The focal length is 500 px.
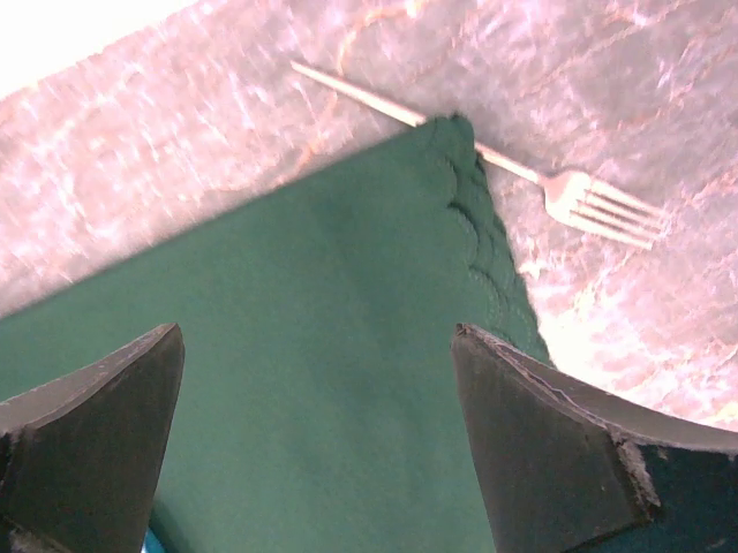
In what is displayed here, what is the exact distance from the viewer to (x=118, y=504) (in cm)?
9.8

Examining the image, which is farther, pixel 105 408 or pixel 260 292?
pixel 260 292

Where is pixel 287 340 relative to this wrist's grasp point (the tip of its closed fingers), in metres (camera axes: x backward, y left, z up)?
(-0.167, 0.036, -0.024)

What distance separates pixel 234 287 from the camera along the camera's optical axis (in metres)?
0.315

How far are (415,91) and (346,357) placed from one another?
0.164 m

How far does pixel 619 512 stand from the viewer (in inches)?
2.75

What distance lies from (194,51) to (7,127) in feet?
0.563

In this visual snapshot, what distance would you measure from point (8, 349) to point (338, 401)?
0.869 ft

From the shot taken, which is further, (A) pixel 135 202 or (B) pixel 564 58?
(A) pixel 135 202

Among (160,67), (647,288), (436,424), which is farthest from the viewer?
(160,67)

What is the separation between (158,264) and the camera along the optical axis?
1.049ft

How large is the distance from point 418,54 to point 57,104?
26.5 centimetres

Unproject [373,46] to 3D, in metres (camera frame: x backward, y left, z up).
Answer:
(-0.297, -0.002, 0.137)

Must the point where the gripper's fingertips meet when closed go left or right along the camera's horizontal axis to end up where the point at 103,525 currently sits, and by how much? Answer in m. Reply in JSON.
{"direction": "left", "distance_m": 0.035}

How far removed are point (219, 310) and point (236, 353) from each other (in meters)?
0.031

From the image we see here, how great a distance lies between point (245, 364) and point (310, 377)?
46 mm

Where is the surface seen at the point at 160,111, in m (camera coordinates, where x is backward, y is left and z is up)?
(-0.330, 0.143, 0.114)

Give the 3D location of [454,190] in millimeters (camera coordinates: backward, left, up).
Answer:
(-277, -46, 47)

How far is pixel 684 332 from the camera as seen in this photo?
0.275 meters

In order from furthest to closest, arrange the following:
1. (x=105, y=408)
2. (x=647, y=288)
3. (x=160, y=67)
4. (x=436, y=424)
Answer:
1. (x=160, y=67)
2. (x=436, y=424)
3. (x=647, y=288)
4. (x=105, y=408)

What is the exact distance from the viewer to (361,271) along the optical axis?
0.299 metres

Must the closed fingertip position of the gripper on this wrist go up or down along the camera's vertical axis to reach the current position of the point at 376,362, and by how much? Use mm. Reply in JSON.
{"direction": "down", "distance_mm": 35}

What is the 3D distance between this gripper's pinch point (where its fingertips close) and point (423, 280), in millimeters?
154

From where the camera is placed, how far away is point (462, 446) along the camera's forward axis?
0.300 meters

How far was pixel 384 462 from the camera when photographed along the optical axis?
12.24 inches

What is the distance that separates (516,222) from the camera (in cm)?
28.8
